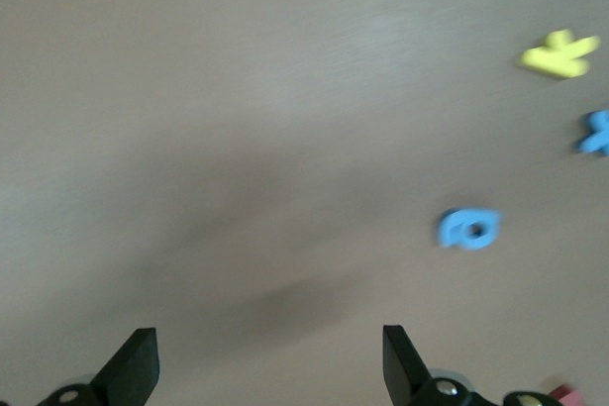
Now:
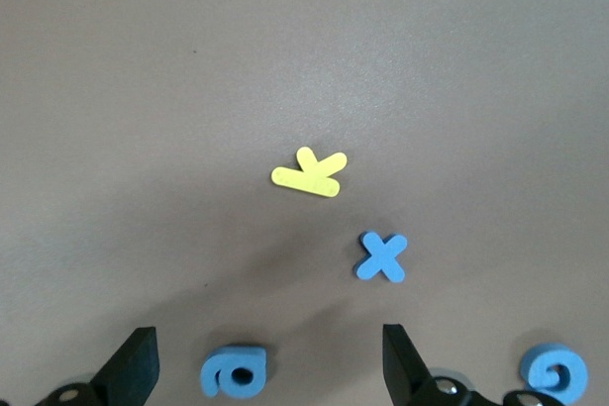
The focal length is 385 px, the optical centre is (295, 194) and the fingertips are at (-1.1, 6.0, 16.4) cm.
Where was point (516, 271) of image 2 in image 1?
out of view
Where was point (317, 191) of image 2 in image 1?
[561, 72]
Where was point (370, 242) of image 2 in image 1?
[601, 119]
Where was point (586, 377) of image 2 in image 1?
out of view
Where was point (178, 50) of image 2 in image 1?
out of view
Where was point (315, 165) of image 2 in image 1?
[567, 47]
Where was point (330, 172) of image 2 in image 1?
[579, 54]
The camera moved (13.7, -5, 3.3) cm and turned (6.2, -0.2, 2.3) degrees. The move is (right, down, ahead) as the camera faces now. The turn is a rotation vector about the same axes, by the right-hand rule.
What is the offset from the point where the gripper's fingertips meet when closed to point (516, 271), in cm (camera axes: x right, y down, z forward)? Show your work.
Match in image 1: out of view, so can't triangulate
Estimated depth ≈ 20.0 cm
Right of the camera ≈ 11.6 cm
Down from the camera ≈ 4.1 cm
From the fingertips = (right, down, depth) − fingertips = (11.6, 4.1, 20.0) − (-1.1, 6.0, 16.4) = (12.7, -1.9, 3.6) cm
Between the fingers? no
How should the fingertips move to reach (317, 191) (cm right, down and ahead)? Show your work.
Match in image 1: (561, 72)
Lens distortion: small
Without the rotation = (561, 72) rotated by (-6.2, 0.2, -2.3) degrees = (551, 106)
Shift in x = 551 − 317 = 234 px
Pixels from centre = 551 − 295 = 256 px
Depth = (focal length × move right − pixels from centre × move ahead) ÷ shift = (385 × 13.7 − 256 × 3.3) ÷ 234 = (5274.5 − 844.8) ÷ 234 = 4429.7 ÷ 234 = 18.9 cm
Right of the camera = (x − centre x) × depth ÷ focal length = (317 − 295) × 18.9 ÷ 385 = 1.1 cm
Down from the camera = (y − centre y) × depth ÷ focal length = (191 − 194) × 18.9 ÷ 385 = -0.1 cm
From the fingertips = (right, down, depth) − fingertips = (1.1, -0.1, 18.9) − (-1.1, 6.0, 16.4) = (2.2, -6.1, 2.5) cm
Between the fingers? no
